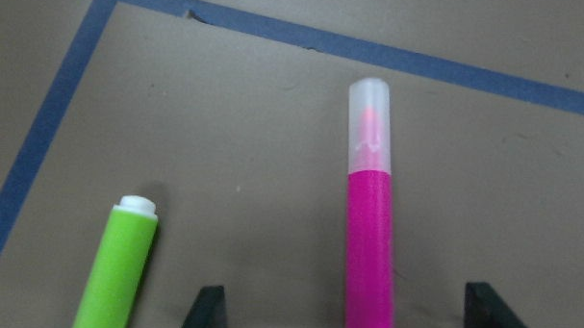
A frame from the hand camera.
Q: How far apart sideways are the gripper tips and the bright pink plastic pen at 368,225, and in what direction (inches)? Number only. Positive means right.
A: +0.3
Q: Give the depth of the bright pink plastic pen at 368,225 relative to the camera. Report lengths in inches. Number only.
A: 6.0
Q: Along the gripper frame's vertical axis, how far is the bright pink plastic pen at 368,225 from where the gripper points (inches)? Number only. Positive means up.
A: +1.1
